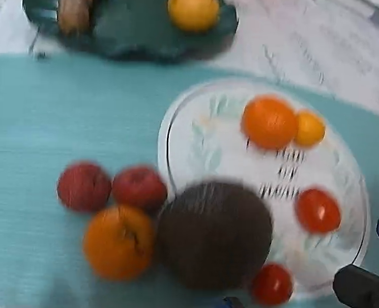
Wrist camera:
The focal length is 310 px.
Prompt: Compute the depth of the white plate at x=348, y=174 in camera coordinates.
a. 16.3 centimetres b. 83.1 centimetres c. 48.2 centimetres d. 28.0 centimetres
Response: d

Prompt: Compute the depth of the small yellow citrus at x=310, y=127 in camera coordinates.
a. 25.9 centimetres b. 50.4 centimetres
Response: a

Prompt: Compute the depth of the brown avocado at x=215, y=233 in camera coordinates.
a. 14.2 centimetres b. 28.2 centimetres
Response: a

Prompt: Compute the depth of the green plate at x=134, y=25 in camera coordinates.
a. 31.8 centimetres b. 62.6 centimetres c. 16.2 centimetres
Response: a

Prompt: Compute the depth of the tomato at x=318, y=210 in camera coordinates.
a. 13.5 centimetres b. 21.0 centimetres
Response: b

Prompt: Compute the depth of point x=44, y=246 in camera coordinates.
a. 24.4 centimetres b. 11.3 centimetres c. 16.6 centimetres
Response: c

